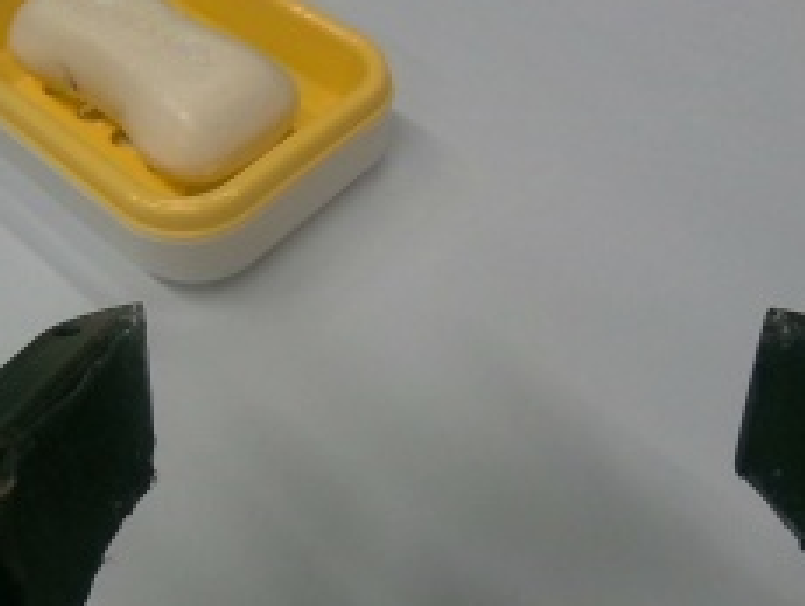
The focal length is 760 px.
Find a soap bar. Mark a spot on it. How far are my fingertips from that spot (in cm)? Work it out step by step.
Where the fingertips would meet: at (429, 373), depth ≈ 11.2 cm
Soap bar: at (194, 92), depth ≈ 20.6 cm
Forward = object depth − fingertip depth = 20.6 − 11.2 = 9.4 cm
Right of the fingertips ≈ -5.6 cm
Down from the fingertips ≈ -6.9 cm
Straight-line distance = √(forward² + right² + down²) = √(9.4² + (-5.6)² + (-6.9)²) = 12.9 cm
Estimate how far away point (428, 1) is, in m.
0.303
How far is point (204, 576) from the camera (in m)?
0.174
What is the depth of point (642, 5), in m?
0.308
